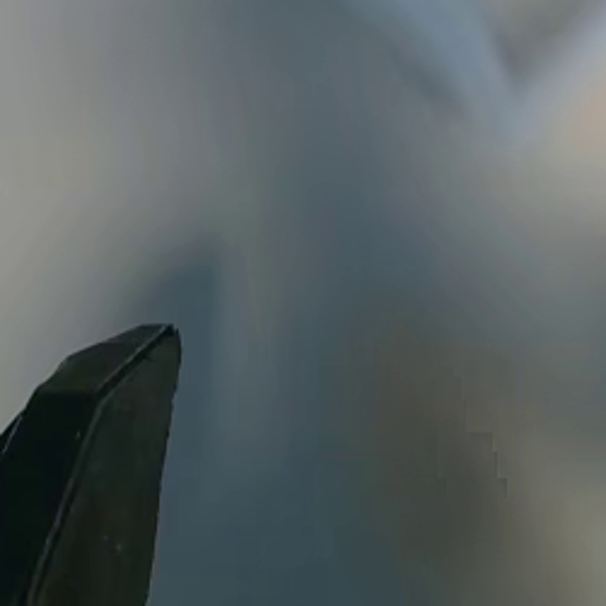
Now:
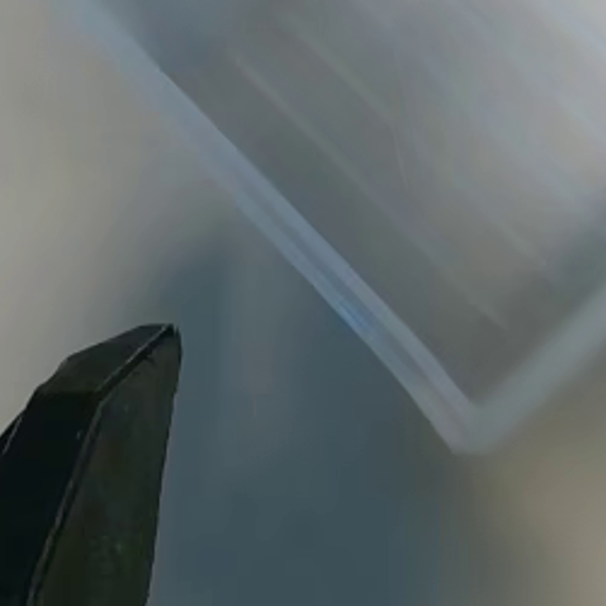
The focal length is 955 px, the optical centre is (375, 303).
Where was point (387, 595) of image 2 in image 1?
[365, 360]
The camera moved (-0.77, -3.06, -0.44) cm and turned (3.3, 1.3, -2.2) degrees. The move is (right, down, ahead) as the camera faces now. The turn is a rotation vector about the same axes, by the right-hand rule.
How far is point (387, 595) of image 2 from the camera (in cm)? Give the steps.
Same point in image 1: (365, 360)
Lens distortion: small
Without the rotation = (365, 360) rotated by (-3.3, -1.3, 2.2) degrees = (340, 415)
Disparity in y = 415 − 595 = -180 px
Pixels from centre = 415 − 303 = 112 px
Depth = (focal length × move down − pixels from centre × move ahead) / disparity = (955 × (-3.06) − 112 × (-0.44)) / (-180) = (-2922.3 − (-49.28)) / (-180) = -2873.02 / (-180) = 16.0 cm
